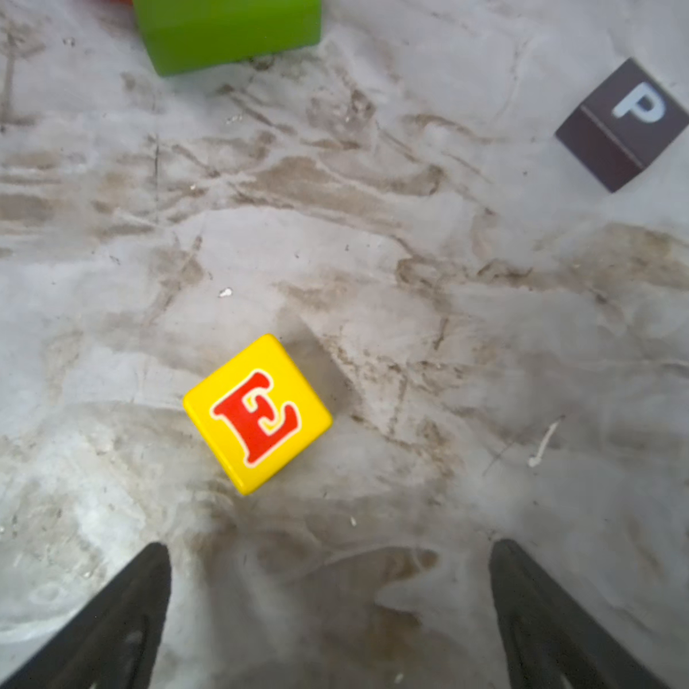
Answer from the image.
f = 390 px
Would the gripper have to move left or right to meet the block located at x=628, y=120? Right.
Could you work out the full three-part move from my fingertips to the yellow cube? Left 2.0 centimetres, up 2.8 centimetres, forward 1.9 centimetres.
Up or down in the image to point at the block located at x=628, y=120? Up.
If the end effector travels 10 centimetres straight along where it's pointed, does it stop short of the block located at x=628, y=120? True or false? False.
